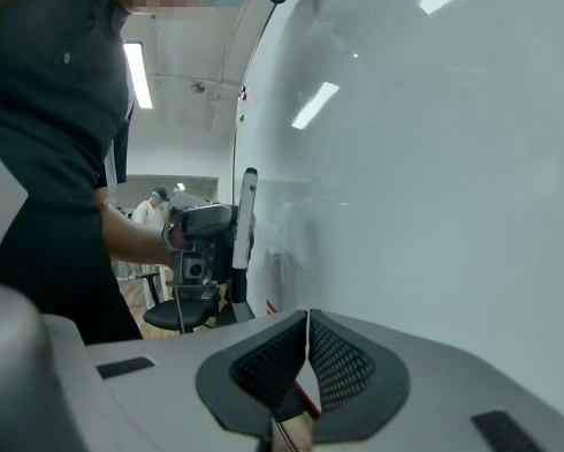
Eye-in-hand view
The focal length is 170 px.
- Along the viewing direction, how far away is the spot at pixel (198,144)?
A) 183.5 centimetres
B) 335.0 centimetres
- B
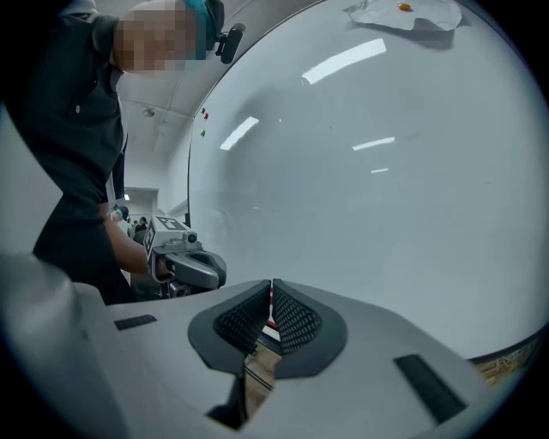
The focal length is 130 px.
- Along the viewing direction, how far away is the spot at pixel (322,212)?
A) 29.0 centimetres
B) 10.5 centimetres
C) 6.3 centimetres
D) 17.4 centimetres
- D
